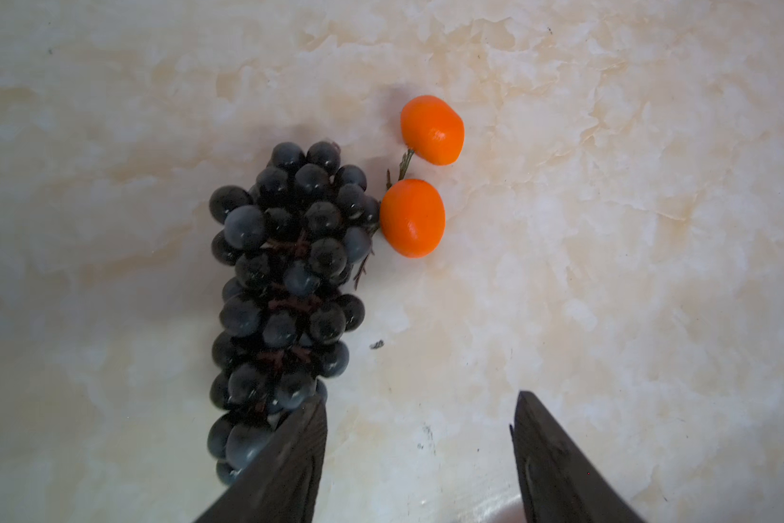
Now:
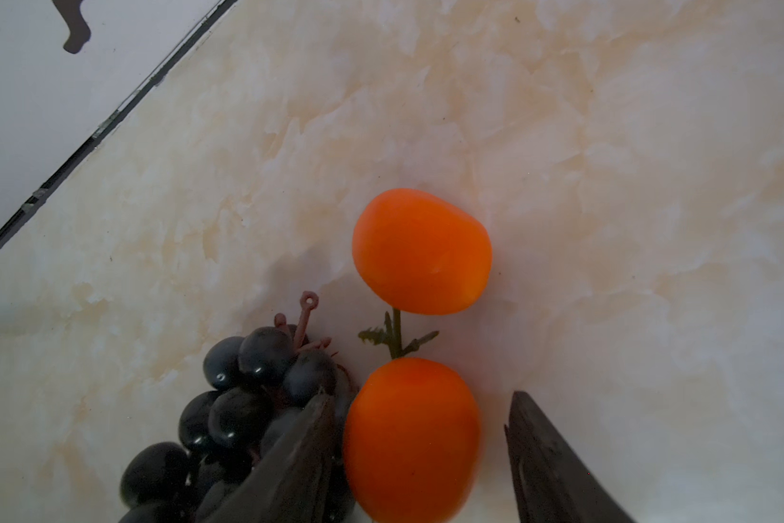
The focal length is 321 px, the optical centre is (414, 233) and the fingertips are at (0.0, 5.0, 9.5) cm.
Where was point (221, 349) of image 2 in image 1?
[288, 146]
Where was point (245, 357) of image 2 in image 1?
[313, 154]
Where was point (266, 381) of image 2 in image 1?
[329, 170]
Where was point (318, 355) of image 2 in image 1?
[360, 168]
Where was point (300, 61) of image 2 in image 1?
[345, 2]
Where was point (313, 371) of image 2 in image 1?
[360, 173]
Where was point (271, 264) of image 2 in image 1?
[296, 122]
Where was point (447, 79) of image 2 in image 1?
[441, 65]
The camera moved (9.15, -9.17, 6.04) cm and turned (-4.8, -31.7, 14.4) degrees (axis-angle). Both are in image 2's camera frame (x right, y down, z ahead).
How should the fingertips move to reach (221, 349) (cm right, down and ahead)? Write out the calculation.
Same point in image 1: (288, 146)
Lens distortion: small
With the camera's turn undone = (288, 146) rotated by (4.8, 31.7, -14.4) degrees = (450, 134)
Shift in x = 450 - 221 = 229 px
Pixels from centre = 450 - 414 = 36 px
Depth = (focal length * move right - pixels from centre * move ahead) / shift = (321 * 9.15 - 36 * 6.04) / 229 = (2937.15 - 217.44) / 229 = 2719.71 / 229 = 11.9 cm
Right of the camera: about -7.2 cm
Down from the camera: about 4.1 cm
Offset = (right, down, depth) - fingertips = (-7.2, 4.1, 11.9) - (0.0, 5.0, 9.5) = (-7.2, -0.9, 2.4) cm
If I closed now, would that point be between the fingertips? no
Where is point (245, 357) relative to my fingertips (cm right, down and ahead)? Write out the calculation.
Same point in image 1: (313, 154)
Lens distortion: small
With the camera's turn undone = (313, 154) rotated by (4.8, 31.7, -14.4) degrees = (473, 133)
Shift in x = 473 - 245 = 228 px
Pixels from centre = 473 - 414 = 59 px
Depth = (focal length * move right - pixels from centre * move ahead) / shift = (321 * 9.15 - 59 * 6.04) / 228 = (2937.15 - 356.36) / 228 = 2580.79 / 228 = 11.3 cm
Right of the camera: about -6.0 cm
Down from the camera: about 4.1 cm
Offset = (right, down, depth) - fingertips = (-6.0, 4.1, 11.3) - (0.0, 5.0, 9.5) = (-6.0, -0.9, 1.8) cm
If I closed now, would that point be between the fingertips? no
